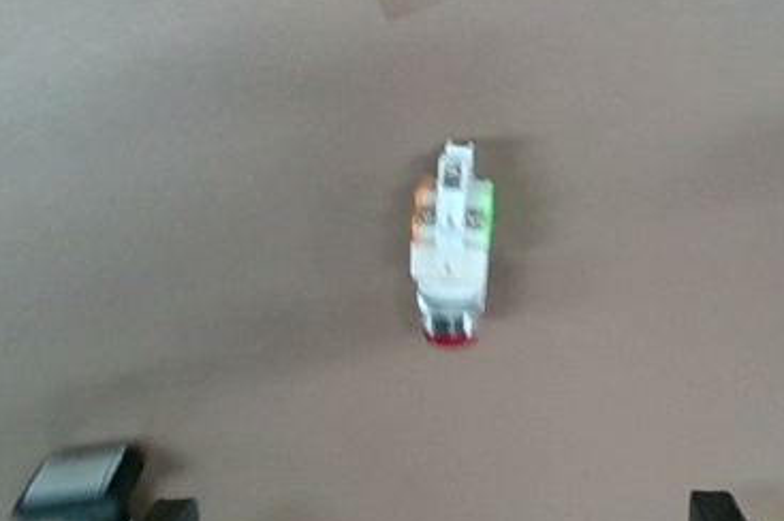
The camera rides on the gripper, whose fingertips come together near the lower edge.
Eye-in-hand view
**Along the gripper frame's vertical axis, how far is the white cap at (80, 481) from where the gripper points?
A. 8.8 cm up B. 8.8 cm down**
B

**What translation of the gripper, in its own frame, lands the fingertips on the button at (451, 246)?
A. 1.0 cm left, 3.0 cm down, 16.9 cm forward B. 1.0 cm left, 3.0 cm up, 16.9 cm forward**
B

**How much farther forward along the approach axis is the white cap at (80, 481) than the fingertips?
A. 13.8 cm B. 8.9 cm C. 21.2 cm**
C

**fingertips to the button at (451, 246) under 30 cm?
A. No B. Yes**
B

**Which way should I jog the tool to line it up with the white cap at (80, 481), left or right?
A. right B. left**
B

